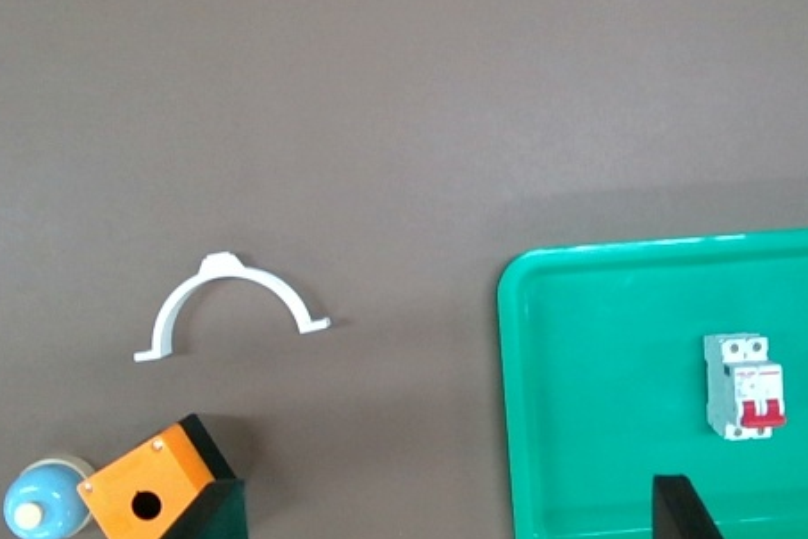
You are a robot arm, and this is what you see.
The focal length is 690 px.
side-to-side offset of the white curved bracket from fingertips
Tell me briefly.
Just about 20.0 centimetres to the left.
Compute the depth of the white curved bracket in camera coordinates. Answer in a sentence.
It's about 53.4 centimetres away.
